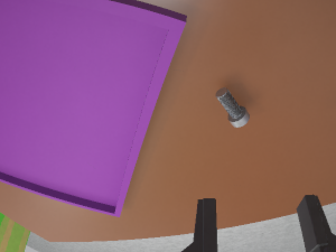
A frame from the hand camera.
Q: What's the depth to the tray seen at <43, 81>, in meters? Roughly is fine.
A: 0.17
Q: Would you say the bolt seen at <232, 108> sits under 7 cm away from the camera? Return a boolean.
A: False
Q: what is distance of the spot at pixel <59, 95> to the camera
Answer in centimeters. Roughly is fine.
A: 18
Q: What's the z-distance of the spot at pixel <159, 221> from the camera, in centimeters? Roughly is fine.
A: 33
